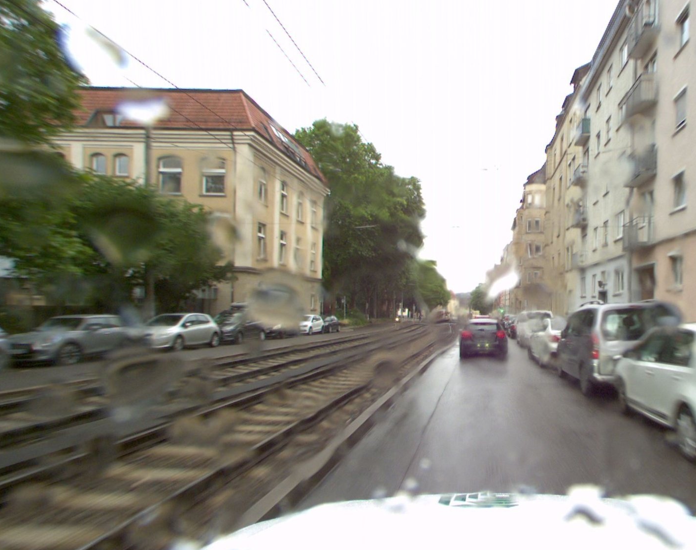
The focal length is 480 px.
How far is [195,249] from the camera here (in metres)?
25.3

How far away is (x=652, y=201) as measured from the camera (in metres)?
17.0

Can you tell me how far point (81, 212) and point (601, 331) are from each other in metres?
21.4

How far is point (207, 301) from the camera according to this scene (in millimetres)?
36729

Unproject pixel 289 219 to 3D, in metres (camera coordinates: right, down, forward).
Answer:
(-4.36, -4.57, 43.87)

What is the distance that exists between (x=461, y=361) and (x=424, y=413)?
26.6ft

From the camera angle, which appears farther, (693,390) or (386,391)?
(386,391)

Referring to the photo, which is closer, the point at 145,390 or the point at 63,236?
the point at 145,390

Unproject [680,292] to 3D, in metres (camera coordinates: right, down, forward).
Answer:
(11.02, 0.48, 13.79)

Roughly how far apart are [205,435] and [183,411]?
1.54 metres

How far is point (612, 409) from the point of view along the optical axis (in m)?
6.74

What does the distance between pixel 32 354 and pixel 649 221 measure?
68.7 feet

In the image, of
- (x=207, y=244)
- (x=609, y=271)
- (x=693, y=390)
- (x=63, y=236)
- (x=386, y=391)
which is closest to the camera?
(x=693, y=390)

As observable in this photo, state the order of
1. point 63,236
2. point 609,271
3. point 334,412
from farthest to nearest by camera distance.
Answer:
1. point 609,271
2. point 63,236
3. point 334,412

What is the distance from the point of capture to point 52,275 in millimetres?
18573

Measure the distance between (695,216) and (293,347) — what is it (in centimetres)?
1585

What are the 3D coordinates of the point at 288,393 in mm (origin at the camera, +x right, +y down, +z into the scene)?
(-1037, 2283, 9673)

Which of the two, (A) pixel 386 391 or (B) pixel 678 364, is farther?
(A) pixel 386 391

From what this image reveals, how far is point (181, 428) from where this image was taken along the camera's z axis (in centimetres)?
676

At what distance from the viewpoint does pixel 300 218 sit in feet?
154

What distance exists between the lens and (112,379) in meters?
11.5

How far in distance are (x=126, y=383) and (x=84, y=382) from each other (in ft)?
2.78

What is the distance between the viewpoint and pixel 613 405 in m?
7.01
